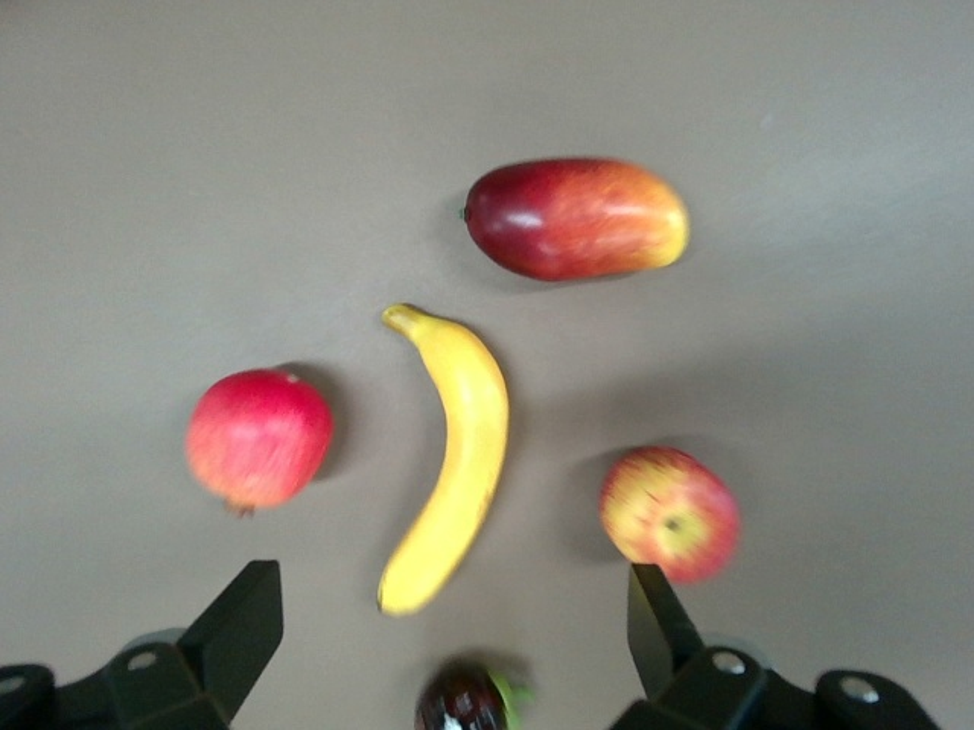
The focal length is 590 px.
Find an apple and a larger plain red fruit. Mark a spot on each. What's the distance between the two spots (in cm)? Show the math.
Apple: at (667, 513), depth ≈ 31.3 cm
Larger plain red fruit: at (259, 437), depth ≈ 31.1 cm
Gap across the image ≈ 22.0 cm
Depth gap = 31.3 - 31.1 = 0.2 cm
Distance = √(gap across the image² + depth gap²) = √(22.0² + 0.2²) = 22.0 cm
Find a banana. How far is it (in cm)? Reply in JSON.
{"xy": [461, 365], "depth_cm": 33.9}
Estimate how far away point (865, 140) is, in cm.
34.5
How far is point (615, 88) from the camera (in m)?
0.35
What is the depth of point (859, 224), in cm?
35.1
